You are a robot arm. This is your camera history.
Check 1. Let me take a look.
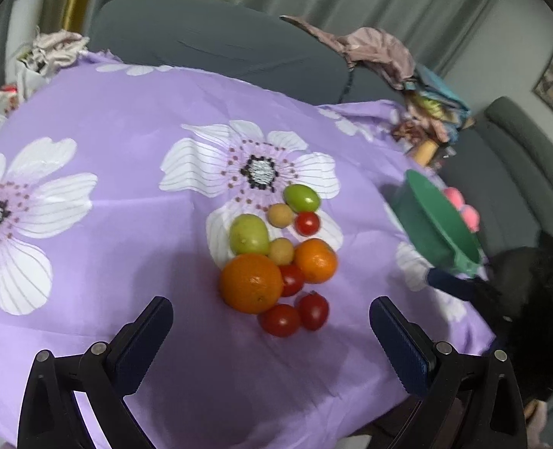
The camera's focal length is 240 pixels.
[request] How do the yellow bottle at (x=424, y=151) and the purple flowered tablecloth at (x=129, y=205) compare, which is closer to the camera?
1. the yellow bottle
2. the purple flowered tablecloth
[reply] 2.
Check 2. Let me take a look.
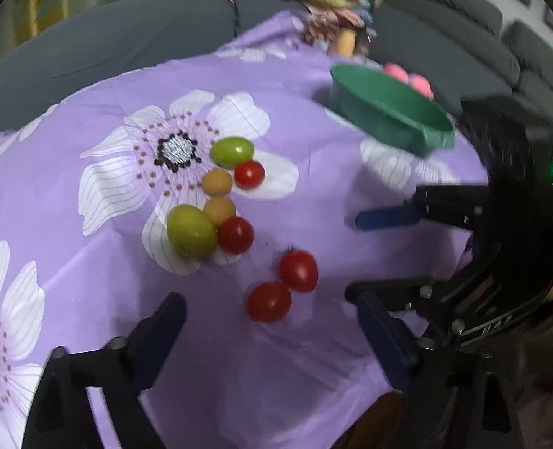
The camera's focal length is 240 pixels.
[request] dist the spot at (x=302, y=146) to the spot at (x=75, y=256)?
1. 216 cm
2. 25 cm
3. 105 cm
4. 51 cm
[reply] 2.
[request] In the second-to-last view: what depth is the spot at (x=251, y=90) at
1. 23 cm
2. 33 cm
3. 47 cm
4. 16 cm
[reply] 3.
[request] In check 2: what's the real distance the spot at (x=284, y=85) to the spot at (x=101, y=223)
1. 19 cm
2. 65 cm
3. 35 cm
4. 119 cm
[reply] 3.
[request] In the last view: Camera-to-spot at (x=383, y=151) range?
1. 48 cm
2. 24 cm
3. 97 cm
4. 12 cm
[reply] 2.
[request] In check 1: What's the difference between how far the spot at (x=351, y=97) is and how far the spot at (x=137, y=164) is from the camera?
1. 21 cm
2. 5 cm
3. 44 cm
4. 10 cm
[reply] 3.
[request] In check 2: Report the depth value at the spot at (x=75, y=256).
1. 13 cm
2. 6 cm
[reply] 1.
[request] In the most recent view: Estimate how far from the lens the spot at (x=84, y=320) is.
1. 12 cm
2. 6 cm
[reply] 1.
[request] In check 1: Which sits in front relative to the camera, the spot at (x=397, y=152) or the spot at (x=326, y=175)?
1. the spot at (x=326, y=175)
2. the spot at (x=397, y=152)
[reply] 1.
